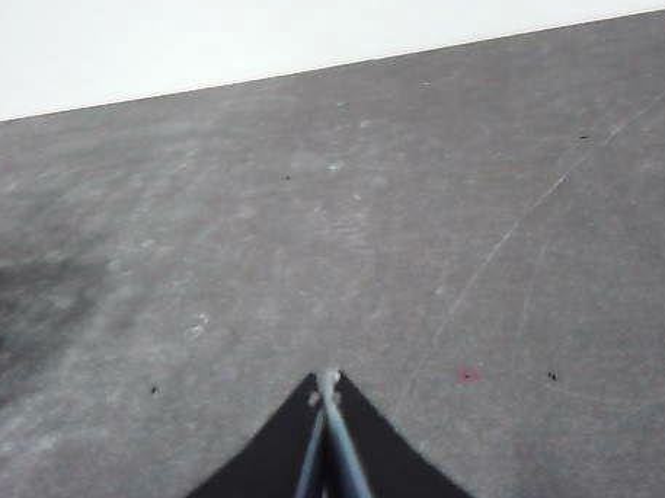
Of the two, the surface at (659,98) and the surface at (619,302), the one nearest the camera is the surface at (619,302).
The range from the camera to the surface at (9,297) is 45.0cm.
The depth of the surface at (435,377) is 30.4cm.
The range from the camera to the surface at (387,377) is 31.0cm.
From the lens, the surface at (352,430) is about 10.1cm away.
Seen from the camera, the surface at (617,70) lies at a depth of 57.5cm.
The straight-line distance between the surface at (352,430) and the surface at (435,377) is 21.0cm.
